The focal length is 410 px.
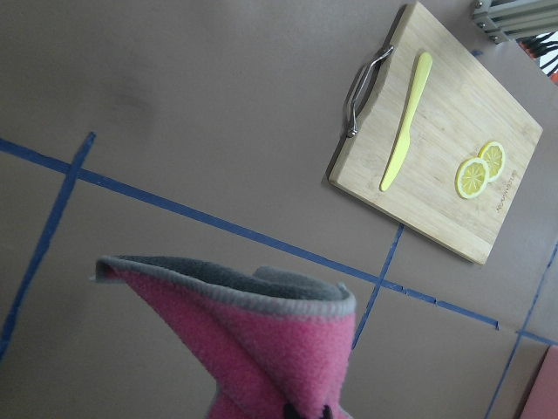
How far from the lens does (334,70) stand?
0.46 meters

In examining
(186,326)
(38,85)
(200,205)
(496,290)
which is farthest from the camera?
(496,290)

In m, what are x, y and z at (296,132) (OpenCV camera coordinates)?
(0.019, -0.089, 0.454)

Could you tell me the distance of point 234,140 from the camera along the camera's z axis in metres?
0.42

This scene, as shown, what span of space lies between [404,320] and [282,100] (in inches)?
14.56

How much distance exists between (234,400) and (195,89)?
308 mm

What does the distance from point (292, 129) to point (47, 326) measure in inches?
12.26

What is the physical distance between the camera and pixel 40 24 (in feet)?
1.07

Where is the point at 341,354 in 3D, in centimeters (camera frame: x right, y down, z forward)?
(2.3, 5.2, 14.9)

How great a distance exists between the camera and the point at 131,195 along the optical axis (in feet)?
1.26

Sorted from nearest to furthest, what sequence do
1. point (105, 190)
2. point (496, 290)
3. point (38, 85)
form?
1. point (38, 85)
2. point (105, 190)
3. point (496, 290)

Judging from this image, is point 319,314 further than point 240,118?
No

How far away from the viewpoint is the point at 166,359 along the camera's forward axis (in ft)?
1.42

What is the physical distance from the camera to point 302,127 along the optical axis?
18.01 inches

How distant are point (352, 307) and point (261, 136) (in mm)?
305

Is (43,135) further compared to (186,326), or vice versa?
(43,135)

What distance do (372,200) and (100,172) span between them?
0.31 meters

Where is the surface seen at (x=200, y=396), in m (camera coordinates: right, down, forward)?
(-0.089, 0.211, 0.462)

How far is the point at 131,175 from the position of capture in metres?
0.38

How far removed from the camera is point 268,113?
0.43 m

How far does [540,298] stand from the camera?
76.5 cm

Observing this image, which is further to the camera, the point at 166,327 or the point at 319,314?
the point at 166,327

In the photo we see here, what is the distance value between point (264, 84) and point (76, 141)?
0.629 ft
